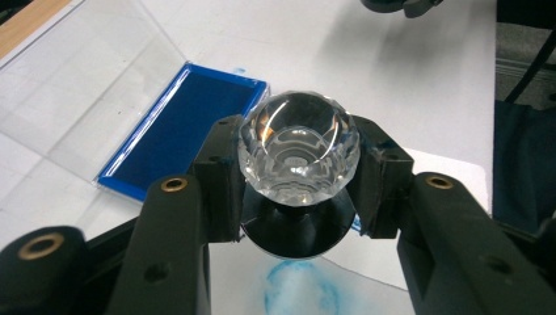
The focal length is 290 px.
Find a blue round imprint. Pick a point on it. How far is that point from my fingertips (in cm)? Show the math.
Where the fingertips would meet: pixel (291, 145), depth ≈ 10.8 cm
Blue round imprint: pixel (299, 292), depth ≈ 17.8 cm
Ahead = object depth − fingertip depth = 17.8 − 10.8 = 7.0 cm
Right of the fingertips ≈ 0.9 cm
Down from the fingertips ≈ 8.9 cm
Straight-line distance = √(ahead² + right² + down²) = √(7.0² + 0.9² + 8.9²) = 11.4 cm
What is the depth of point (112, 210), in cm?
21.5
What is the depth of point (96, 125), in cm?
25.8
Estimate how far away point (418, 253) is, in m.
0.07
